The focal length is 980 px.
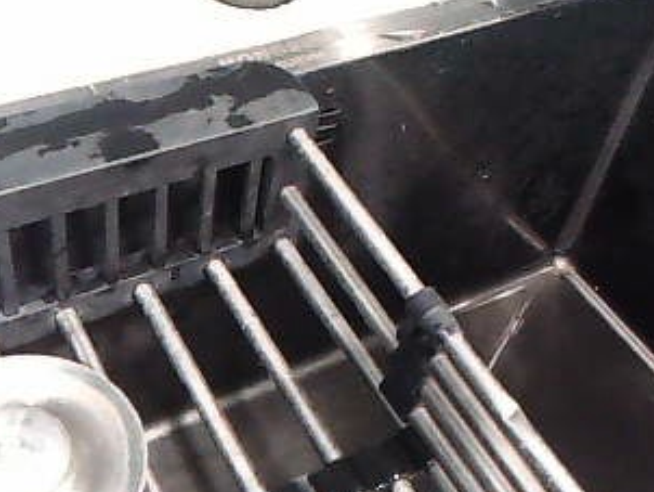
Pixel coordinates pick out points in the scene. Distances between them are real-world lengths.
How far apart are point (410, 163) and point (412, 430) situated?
0.149 metres

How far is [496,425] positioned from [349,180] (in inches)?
6.68

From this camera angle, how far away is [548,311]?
1.946 feet

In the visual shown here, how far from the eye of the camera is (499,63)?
1.492 feet

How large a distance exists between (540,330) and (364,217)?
0.265 meters

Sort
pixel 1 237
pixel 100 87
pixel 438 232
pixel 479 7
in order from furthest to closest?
pixel 438 232, pixel 479 7, pixel 100 87, pixel 1 237

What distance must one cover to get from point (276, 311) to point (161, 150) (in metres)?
0.146

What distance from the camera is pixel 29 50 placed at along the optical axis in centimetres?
38.4

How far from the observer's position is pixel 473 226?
539 mm

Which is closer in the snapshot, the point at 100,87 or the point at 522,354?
the point at 100,87

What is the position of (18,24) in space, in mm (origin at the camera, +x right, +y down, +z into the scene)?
(-125, -90, 395)

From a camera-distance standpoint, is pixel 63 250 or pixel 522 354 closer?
pixel 63 250

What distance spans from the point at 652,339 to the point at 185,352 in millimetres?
313

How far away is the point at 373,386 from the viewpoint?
0.382 metres

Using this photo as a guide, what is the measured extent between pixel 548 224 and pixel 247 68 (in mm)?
261

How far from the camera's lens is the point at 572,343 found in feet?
1.900

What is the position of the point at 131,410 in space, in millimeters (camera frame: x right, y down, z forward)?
(-68, 57, 344)

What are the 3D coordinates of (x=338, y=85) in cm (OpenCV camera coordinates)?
(0.5, -6.7, 40.8)

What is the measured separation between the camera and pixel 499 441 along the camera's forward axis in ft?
1.033

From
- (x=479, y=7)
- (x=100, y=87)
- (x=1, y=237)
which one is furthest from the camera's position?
(x=479, y=7)

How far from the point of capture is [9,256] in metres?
0.347

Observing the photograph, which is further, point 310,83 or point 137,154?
point 310,83

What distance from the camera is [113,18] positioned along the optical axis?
0.405 meters
